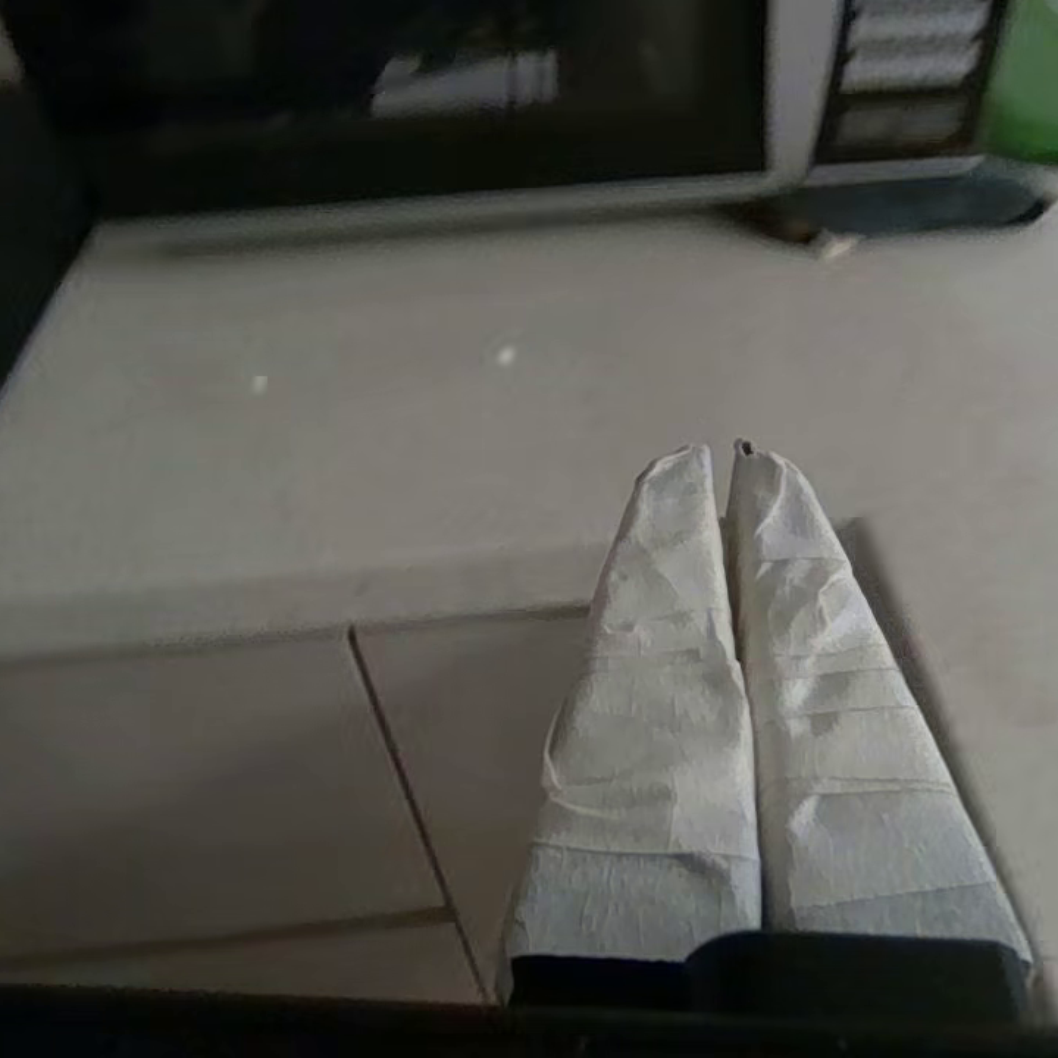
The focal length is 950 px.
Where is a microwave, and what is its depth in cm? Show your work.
Location: (244, 112)
Opposite edges: (46, 115), (979, 115)
Size in pixels = 979 - 46 = 933 px
True size ≈ 47.3 cm
Depth = focal length · true size / size in pixels = 950 · 47.3 / 933 = 48.2 cm
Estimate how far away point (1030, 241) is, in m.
0.523
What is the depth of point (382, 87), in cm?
45.9
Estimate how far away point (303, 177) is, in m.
0.485
